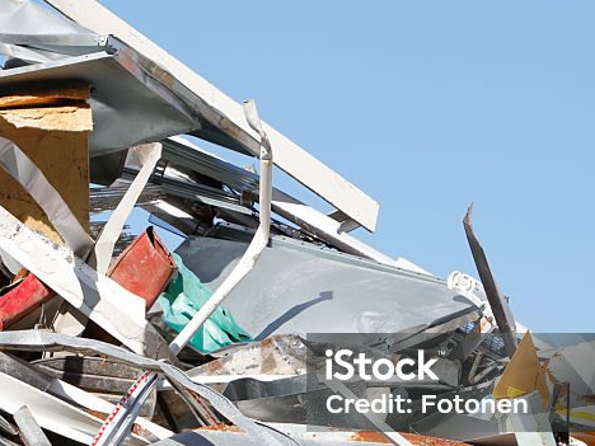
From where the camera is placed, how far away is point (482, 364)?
36.3ft

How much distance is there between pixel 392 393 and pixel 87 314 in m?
1.18

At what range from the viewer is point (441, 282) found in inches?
462

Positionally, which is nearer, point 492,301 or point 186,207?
point 492,301

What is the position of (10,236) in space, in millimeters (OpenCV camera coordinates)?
(-1001, 49, 9685)

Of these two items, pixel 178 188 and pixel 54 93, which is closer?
pixel 54 93

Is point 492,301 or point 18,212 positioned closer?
point 492,301

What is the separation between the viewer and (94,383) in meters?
9.02

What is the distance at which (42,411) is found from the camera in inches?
336

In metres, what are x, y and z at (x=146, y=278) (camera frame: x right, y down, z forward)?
(-0.56, 0.21, 10.34)

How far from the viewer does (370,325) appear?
10.6 m

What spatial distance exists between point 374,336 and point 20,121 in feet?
5.59

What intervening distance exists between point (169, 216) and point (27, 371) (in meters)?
5.01

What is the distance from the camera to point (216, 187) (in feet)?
46.0

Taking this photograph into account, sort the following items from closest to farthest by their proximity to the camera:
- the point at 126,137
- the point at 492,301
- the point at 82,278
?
the point at 492,301 < the point at 82,278 < the point at 126,137

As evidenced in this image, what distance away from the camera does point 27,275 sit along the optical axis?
10.1 m

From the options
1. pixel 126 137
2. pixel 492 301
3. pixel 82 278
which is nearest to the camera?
pixel 492 301

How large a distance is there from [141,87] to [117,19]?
1099 mm

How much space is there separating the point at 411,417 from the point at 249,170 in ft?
13.7

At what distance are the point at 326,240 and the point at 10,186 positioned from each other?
117 inches

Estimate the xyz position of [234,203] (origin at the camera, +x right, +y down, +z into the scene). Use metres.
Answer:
(-0.31, -0.09, 13.79)

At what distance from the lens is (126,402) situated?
8.18 meters

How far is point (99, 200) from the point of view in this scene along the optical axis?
1297 cm
